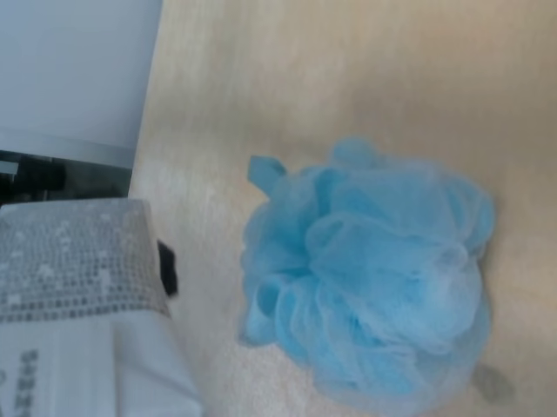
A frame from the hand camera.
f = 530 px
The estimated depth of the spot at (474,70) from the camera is 26.9 centimeters.
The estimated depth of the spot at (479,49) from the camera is 26.8 centimeters.
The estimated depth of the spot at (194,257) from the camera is 51.0 centimeters.
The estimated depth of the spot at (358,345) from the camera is 21.1 centimeters.
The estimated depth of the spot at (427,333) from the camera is 20.9 centimeters.
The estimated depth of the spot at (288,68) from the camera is 40.2 centimeters.
